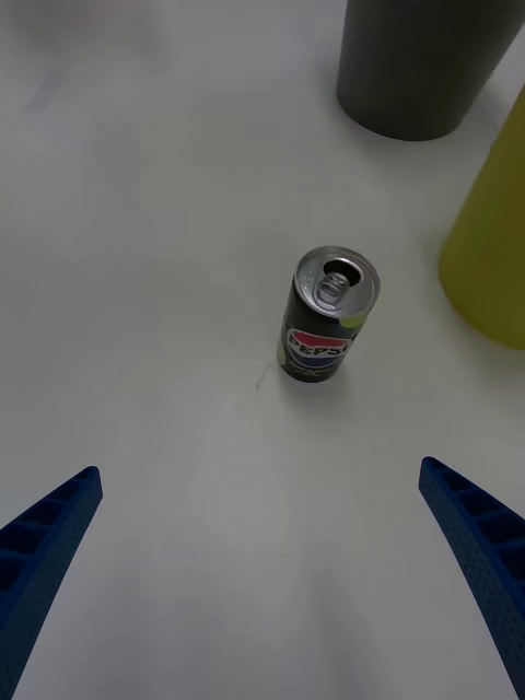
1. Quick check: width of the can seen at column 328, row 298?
~4.8cm.
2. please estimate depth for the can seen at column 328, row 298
~24.9cm.
